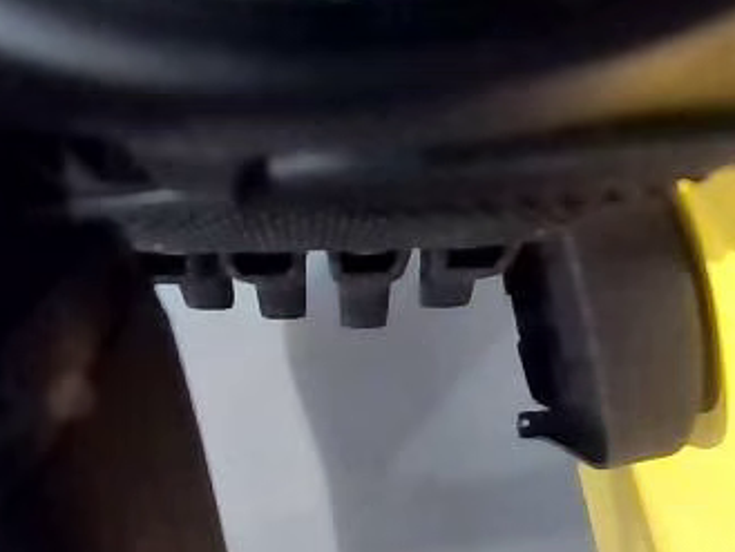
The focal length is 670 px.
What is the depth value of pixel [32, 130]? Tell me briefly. Looks like 0.046 m.
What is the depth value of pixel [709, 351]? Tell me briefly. Looks like 0.085 m.
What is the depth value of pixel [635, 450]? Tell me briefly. Looks like 0.096 m.
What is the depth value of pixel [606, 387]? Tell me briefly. Looks like 0.091 m.
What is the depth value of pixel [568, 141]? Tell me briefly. Looks like 0.052 m.
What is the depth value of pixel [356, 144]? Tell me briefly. Looks like 0.049 m.
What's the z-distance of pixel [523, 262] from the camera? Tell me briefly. 0.097 m or so.
